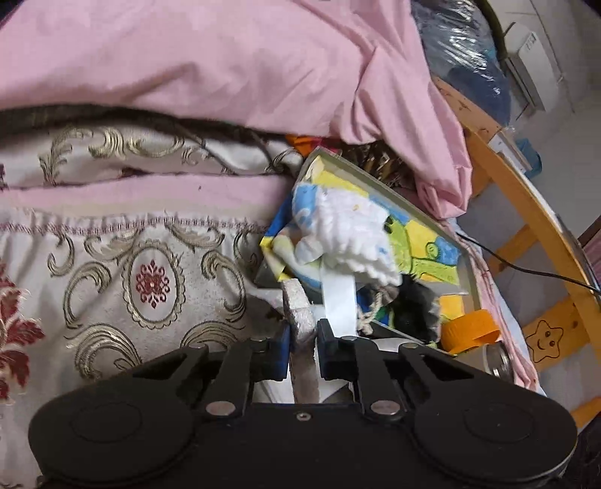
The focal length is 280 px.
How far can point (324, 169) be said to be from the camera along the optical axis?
446 millimetres

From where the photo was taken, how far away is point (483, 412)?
5.1 centimetres

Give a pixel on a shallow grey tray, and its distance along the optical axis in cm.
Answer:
[409,205], 47.3 cm

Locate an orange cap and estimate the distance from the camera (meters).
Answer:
(470, 335), 0.338 meters

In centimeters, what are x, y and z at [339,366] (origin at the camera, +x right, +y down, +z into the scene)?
(1.3, 3.9, 10.1)

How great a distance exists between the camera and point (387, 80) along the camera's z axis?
42.2cm

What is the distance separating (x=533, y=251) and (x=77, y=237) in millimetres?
814

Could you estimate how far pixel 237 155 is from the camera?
38.7 cm

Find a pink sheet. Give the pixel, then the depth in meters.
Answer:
(233, 64), 0.267 meters

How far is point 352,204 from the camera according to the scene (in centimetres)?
31.0

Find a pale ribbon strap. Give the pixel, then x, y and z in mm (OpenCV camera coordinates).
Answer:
[338,299], at (32, 35, 257)

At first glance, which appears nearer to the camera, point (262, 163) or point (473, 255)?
point (262, 163)

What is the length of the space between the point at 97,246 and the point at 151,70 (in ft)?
0.630

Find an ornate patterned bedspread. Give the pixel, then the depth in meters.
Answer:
[150,278], 0.242 meters

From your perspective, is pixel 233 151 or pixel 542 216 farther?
pixel 542 216

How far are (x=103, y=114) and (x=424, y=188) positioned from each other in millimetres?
583

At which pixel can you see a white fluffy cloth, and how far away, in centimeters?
[355, 235], 24.5 centimeters

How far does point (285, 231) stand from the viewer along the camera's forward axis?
11.15 inches

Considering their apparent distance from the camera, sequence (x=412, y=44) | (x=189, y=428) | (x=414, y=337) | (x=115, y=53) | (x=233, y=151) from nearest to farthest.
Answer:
(x=189, y=428)
(x=115, y=53)
(x=414, y=337)
(x=233, y=151)
(x=412, y=44)

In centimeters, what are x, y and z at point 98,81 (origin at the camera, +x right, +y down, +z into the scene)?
(-21.0, -18.5, 18.5)

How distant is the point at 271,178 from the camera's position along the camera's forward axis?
43.6 centimetres

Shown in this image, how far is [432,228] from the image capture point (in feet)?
1.632

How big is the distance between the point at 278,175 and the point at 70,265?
0.339 meters
